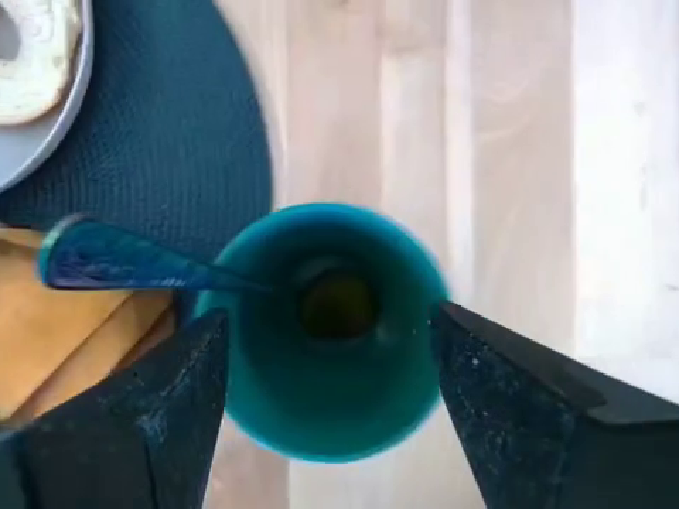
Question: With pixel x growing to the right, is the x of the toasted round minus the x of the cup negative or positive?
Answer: negative

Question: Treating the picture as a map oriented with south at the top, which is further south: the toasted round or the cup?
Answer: the toasted round

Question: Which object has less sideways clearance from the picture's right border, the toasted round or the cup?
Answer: the cup

